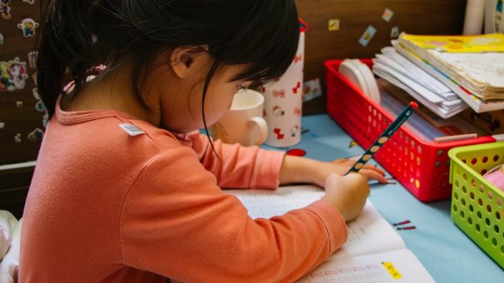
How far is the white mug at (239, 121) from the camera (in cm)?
94.1
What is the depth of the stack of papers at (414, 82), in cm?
94.3
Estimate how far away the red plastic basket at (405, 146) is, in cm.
91.6
